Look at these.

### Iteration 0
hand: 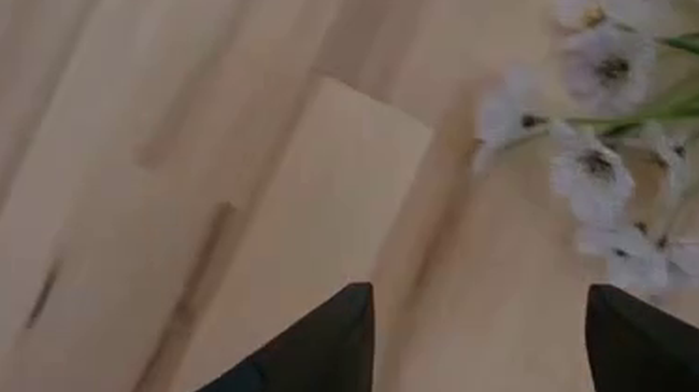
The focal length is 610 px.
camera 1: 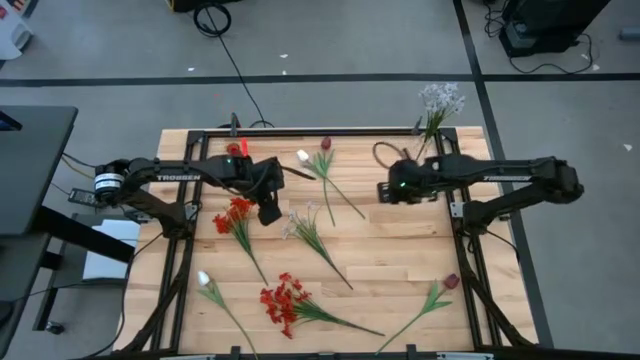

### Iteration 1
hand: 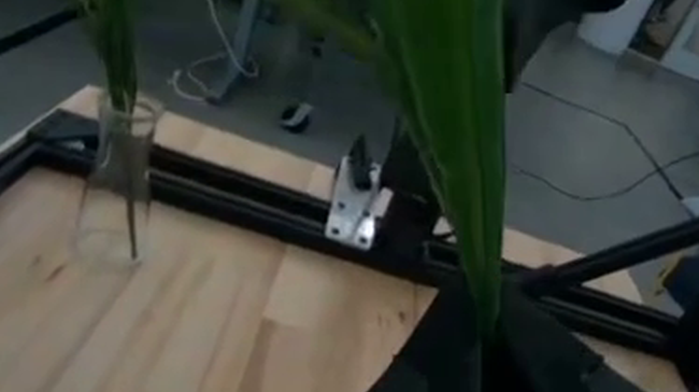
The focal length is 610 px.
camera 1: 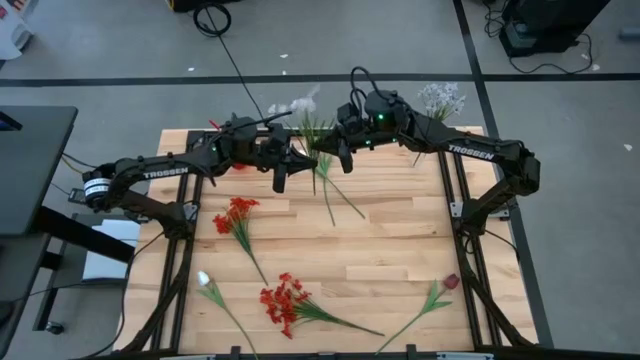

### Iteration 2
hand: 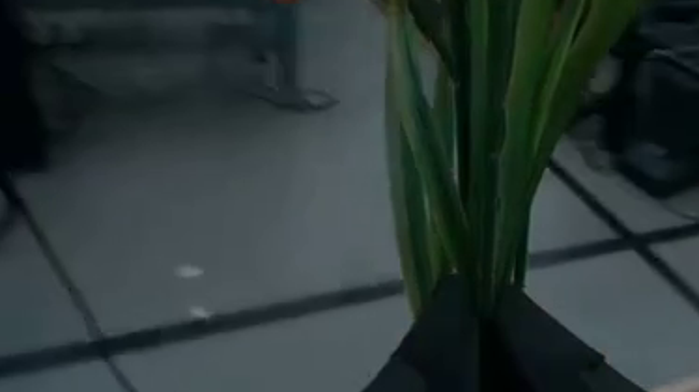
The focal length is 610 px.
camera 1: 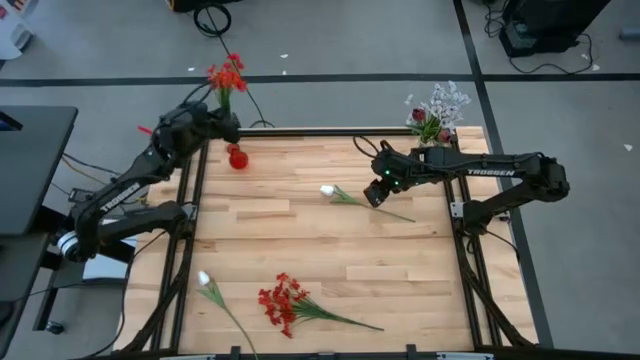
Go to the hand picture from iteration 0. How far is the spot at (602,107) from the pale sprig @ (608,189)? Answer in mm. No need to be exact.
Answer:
28 mm
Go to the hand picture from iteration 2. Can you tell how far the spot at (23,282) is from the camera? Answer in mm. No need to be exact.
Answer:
1829 mm
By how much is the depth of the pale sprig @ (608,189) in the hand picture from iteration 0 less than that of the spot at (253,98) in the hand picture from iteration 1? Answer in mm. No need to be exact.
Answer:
2682 mm
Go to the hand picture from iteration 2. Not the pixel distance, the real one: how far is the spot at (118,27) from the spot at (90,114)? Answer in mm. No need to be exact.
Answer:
524 mm
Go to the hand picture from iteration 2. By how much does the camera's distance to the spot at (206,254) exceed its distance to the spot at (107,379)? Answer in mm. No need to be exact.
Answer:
405 mm
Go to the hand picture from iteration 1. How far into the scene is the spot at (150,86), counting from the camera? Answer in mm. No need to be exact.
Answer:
2673 mm
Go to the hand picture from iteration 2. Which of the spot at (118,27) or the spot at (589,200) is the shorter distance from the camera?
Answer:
The spot at (589,200)
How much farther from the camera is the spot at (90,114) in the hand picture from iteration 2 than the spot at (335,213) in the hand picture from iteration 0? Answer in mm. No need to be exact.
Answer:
2473 mm
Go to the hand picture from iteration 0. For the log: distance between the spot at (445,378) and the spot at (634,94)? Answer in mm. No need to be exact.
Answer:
117 mm
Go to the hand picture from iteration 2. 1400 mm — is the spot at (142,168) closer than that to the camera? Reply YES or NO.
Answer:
NO
